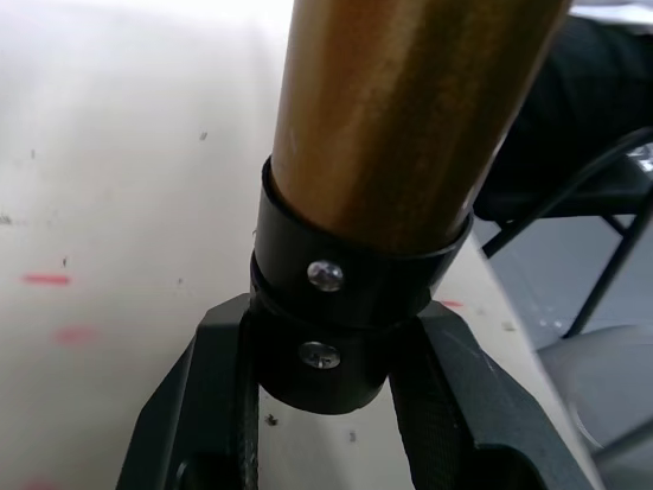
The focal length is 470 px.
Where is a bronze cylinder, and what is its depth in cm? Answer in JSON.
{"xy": [409, 69], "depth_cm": 5.0}
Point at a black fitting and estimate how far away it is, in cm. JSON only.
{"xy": [349, 311], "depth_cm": 6.9}
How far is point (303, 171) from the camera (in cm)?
6.0
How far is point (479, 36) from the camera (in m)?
0.05
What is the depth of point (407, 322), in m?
0.07
